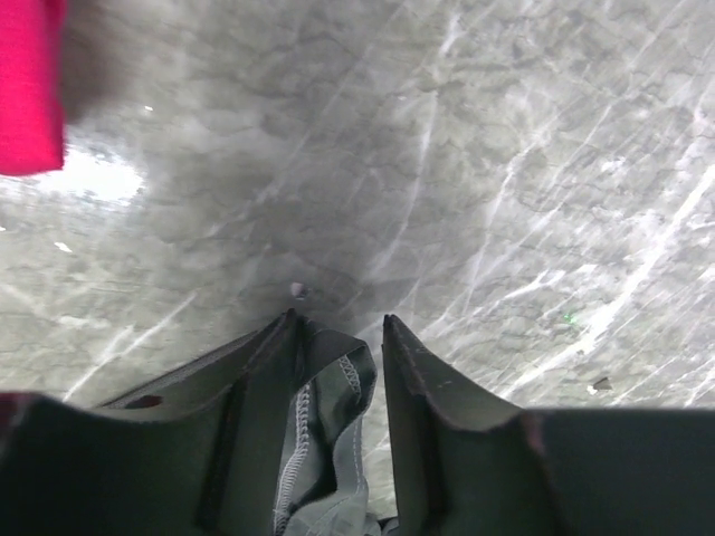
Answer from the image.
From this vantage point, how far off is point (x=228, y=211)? That's 126 millimetres.
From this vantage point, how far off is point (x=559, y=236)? That's 167 millimetres.
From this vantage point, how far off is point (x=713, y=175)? That's 173 millimetres.
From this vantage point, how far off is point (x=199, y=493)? That's 62 millimetres.
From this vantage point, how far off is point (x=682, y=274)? That's 201 millimetres.
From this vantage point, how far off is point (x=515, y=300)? That's 179 millimetres.
